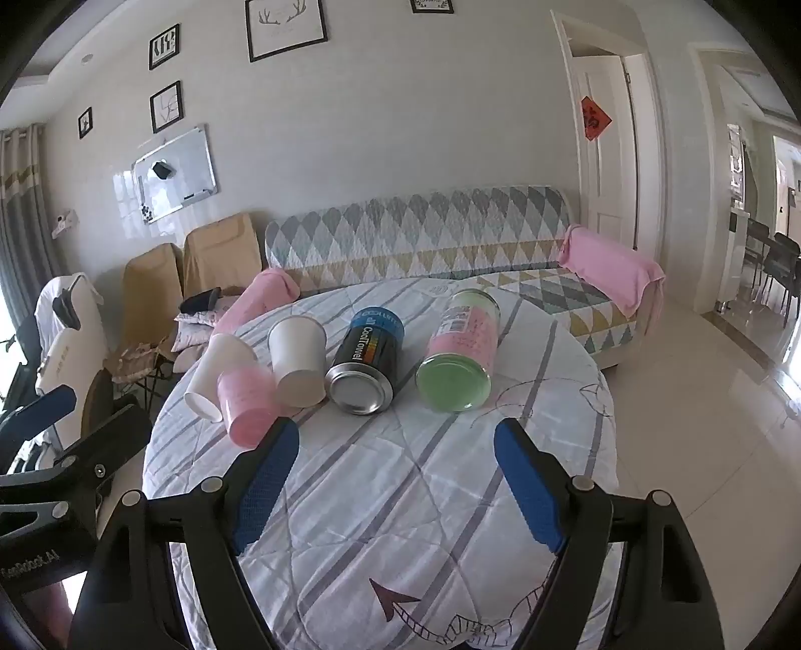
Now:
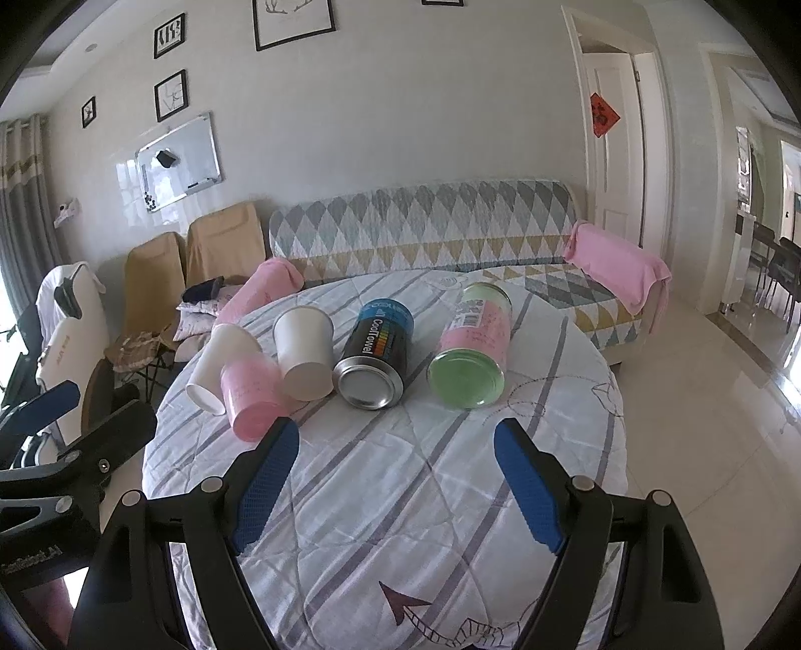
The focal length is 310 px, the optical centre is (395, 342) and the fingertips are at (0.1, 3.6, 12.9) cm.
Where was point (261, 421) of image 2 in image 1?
[257, 427]
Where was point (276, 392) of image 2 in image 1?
[271, 399]
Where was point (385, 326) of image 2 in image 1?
[375, 334]
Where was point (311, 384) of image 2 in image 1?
[304, 390]
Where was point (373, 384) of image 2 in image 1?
[363, 389]
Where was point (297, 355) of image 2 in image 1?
[291, 363]
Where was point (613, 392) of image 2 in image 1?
[601, 393]
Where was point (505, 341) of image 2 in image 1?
[492, 346]
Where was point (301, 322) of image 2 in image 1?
[295, 331]
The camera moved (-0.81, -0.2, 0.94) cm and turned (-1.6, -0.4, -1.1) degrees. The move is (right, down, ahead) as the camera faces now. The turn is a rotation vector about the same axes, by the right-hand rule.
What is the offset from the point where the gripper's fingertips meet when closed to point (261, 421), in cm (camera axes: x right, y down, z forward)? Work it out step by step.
In image 1: (257, 427)
Lens distortion: too large to triangulate
Estimated depth ~ 24.0 cm
Right of the camera ~ -11.4 cm
Down from the camera ~ 6.7 cm
From the fingertips = (right, down, depth) - fingertips = (-11.4, 6.7, 24.0) - (0.1, 3.6, 12.9) = (-11.5, 3.1, 11.1) cm
Between the fingers? no
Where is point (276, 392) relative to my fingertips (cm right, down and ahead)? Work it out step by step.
In image 1: (271, 399)
Lens distortion: small
Corrected for the turn = (271, 399) rotated by (1.6, 0.4, 1.1) degrees = (273, 388)
Shift in y = 388 - 392 = -4 px, too small to triangulate
Estimated depth ~ 25.4 cm
Right of the camera ~ -10.4 cm
Down from the camera ~ 4.4 cm
From the fingertips = (right, down, depth) - fingertips = (-10.4, 4.4, 25.4) - (0.1, 3.6, 12.9) = (-10.5, 0.8, 12.5) cm
Between the fingers? no
